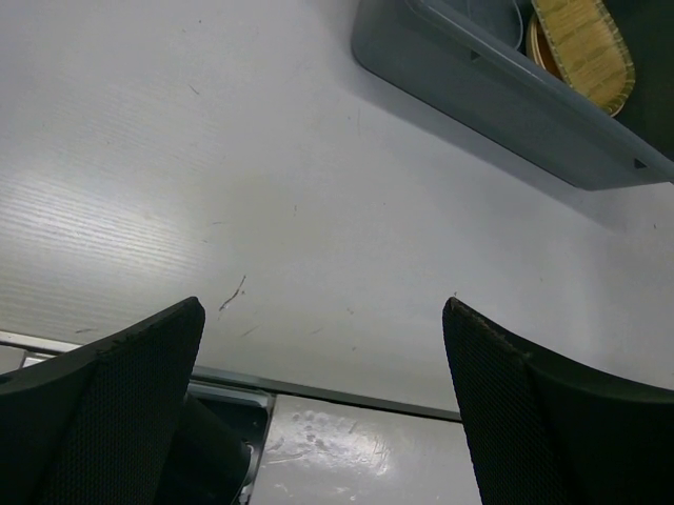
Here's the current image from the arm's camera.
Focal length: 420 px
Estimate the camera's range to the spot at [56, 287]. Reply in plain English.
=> Along the camera's viewing axis, the spot at [56, 287] is 12.7 in out.
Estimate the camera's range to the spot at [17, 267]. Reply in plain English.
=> Along the camera's viewing axis, the spot at [17, 267] is 12.3 in out.
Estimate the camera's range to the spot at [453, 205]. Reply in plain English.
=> Along the camera's viewing axis, the spot at [453, 205] is 20.2 in out.
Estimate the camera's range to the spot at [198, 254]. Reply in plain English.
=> Along the camera's viewing axis, the spot at [198, 254] is 14.7 in out.
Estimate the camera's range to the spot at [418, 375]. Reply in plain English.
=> Along the camera's viewing axis, the spot at [418, 375] is 18.3 in out.
